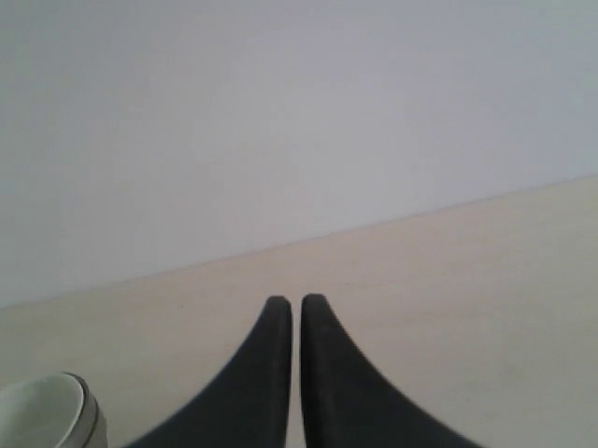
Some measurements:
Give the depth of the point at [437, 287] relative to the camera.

The camera is 50.8 centimetres from the point at [437, 287].

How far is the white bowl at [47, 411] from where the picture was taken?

Maybe 39.2 centimetres.

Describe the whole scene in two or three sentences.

A plain, pale beige surface stretches out beneath a blank, light grey background. Two dark gripper fingers reach up from the bottom edge, close together. In the lower left corner, a rounded whitish object with a dark side is only partly in view.

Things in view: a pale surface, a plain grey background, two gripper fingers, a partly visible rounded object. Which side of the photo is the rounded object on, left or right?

Left

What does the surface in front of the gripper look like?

A plain, pale beige surface

